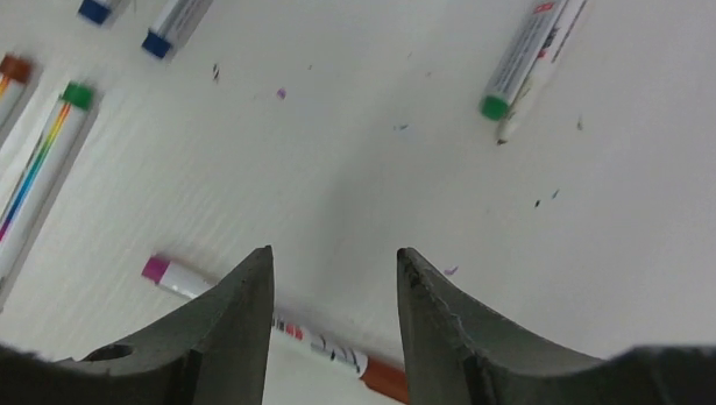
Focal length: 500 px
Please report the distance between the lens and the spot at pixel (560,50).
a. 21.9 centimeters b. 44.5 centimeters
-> a.
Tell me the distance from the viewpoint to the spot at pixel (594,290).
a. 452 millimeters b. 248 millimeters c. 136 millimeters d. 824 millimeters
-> b.
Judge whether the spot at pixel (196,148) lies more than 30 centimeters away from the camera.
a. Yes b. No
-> b.
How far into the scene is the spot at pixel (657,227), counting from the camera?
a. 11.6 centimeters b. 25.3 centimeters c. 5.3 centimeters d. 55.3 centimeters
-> b.
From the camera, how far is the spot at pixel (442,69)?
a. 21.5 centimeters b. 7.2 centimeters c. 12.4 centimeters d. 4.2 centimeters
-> a.
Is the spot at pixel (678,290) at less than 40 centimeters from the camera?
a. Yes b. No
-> a.
